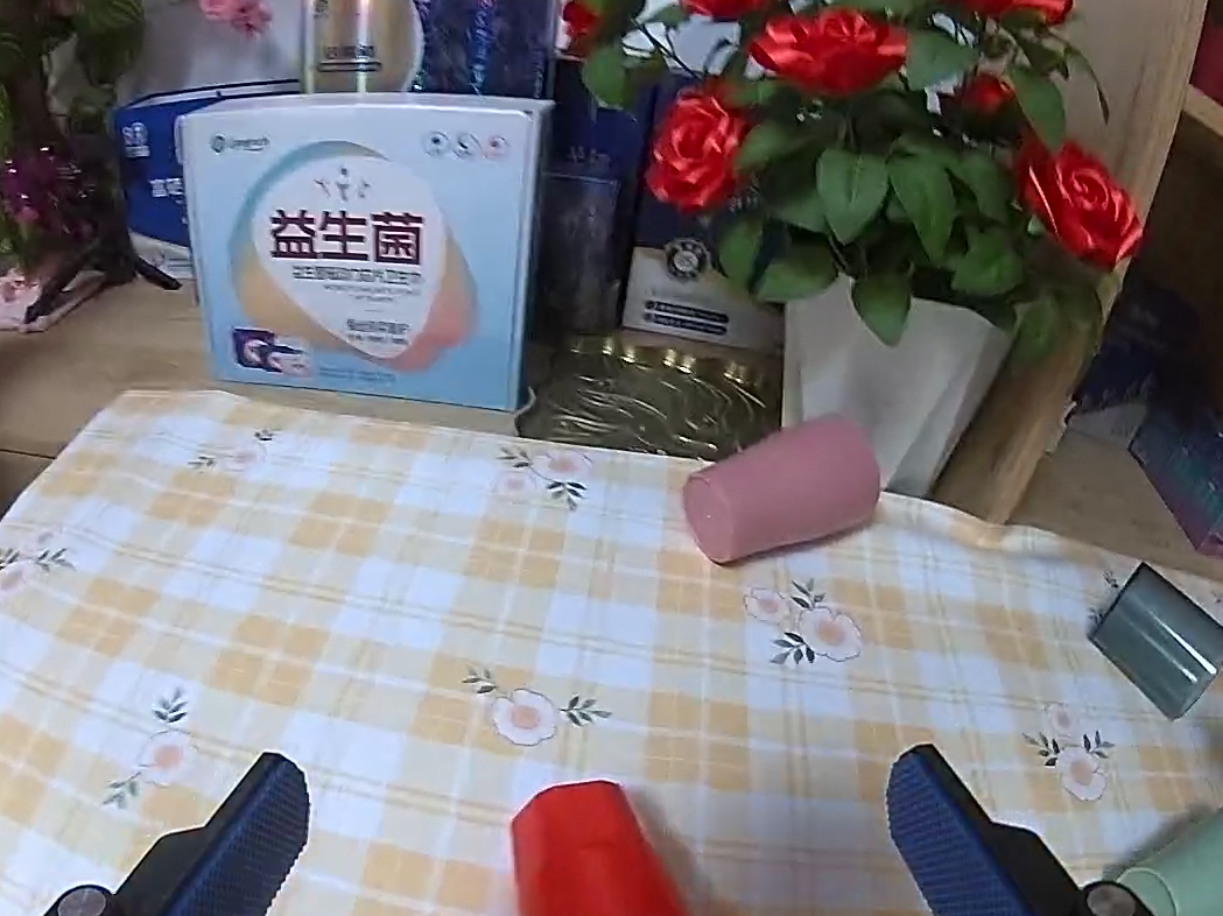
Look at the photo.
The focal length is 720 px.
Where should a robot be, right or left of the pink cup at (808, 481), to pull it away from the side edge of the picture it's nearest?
left
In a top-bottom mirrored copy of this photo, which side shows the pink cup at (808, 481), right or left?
right
